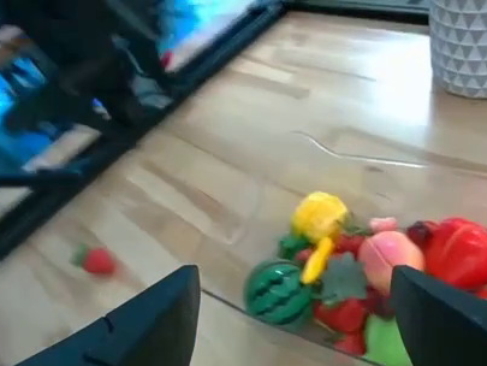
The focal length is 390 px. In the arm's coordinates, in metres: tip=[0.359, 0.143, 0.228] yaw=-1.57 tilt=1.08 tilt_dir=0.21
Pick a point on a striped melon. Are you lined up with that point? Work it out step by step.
Striped melon: pixel (279, 291)
Spot straight below the gripper: below the picture
Gap right in the picture ≈ -0.070 m
Gap up in the picture ≈ 0.099 m
Picture right, in the arm's axes = (cos(yaw), sin(yaw)) = (cos(-1.57), sin(-1.57)) = (0.001, -1.000)
Picture up, in the arm's axes = (-sin(yaw), cos(yaw)) = (1.000, 0.001)
Move = gap right × picture right + gap up × picture up = -0.070 × (0.001, -1.000) + 0.099 × (1.000, 0.001) = (0.099, 0.070) m
Target = tip + move = (0.359, 0.143) + (0.099, 0.070) = (0.458, 0.213) m
Length of the move = √(0.099² + 0.070²) = 0.121 m
Lined up (within 0.02 m)? 0.121 ≥ 0.02, so no
